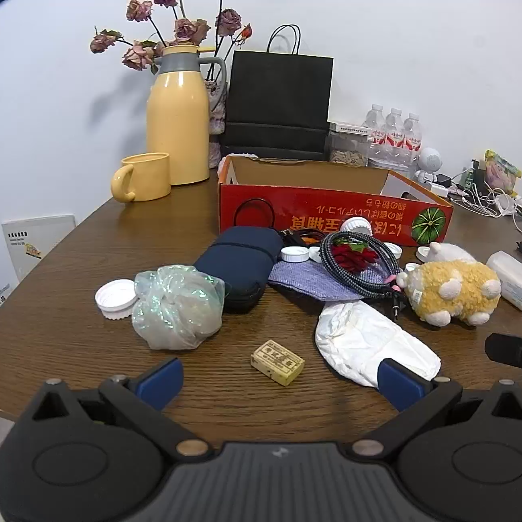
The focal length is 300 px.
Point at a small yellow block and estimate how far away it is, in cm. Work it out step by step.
Pixel: (272, 359)
Opposite edges: (256, 349), (297, 375)
Size in pixels = √((297 − 256)² + (375 − 349)²) = 49 px
Real size ≈ 3.3 cm
Distance = focal length × real size ÷ size in pixels = 300 × 3.3 ÷ 49 = 20.2 cm
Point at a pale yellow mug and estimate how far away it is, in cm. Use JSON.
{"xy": [141, 178], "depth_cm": 45.9}
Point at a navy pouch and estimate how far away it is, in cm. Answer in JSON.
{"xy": [243, 254], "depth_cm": 27.2}
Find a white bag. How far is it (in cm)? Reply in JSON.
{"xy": [355, 337], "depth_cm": 22.3}
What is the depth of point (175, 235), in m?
0.368
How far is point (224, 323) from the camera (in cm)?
24.0
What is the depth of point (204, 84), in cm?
50.7
